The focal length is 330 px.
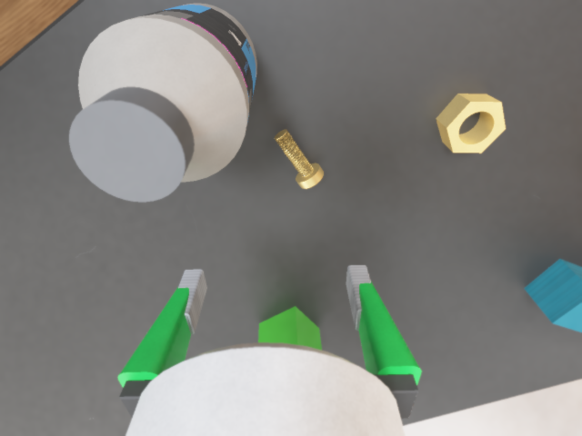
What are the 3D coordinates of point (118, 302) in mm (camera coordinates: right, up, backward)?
(-160, -78, -305)

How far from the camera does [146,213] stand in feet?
0.816

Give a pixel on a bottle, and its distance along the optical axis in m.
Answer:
(163, 101), 0.091 m

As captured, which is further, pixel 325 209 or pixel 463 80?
pixel 325 209

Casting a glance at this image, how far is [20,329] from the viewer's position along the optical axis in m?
0.323

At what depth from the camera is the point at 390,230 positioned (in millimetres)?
267

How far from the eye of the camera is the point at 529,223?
0.882 ft

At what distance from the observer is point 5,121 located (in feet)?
0.669

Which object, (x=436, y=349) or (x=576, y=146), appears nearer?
(x=576, y=146)

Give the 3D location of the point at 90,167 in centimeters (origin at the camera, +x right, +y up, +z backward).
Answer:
(-5.6, 1.4, -9.1)

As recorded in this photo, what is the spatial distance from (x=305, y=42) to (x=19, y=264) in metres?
0.286

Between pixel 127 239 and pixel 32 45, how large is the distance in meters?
0.139

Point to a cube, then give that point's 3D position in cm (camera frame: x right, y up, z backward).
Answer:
(290, 330), at (0.0, -10.3, -30.0)

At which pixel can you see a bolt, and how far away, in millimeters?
(299, 161), 213 millimeters

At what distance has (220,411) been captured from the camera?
0.219 feet

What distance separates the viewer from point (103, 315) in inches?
12.42

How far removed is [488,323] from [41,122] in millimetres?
428

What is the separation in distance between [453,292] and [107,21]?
0.340m

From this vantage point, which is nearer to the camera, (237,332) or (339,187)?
(339,187)

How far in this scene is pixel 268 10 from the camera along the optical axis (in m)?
0.175

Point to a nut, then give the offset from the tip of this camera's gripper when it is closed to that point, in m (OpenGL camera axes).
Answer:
[480, 131], offset (0.129, 0.084, -0.058)
